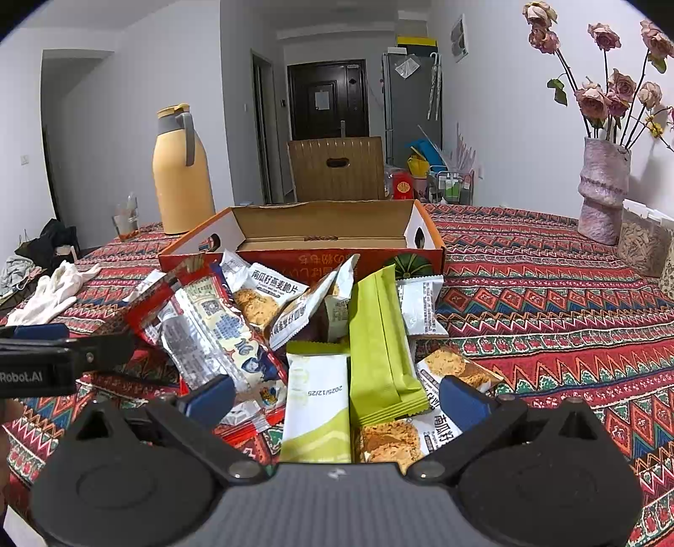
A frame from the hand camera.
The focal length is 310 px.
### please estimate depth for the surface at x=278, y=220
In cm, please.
around 53.0 centimetres

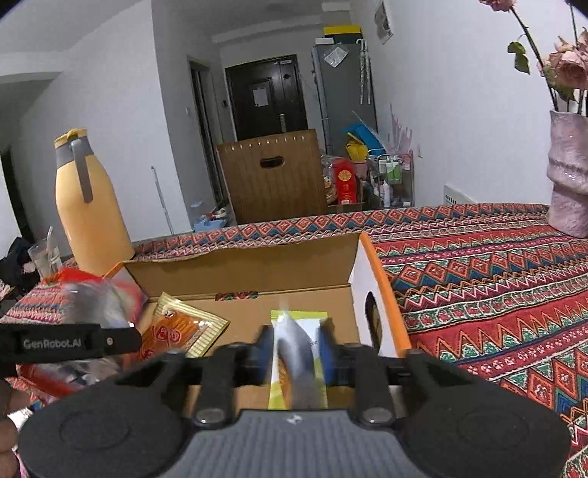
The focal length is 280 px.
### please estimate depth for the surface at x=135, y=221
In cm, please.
around 276.1 centimetres

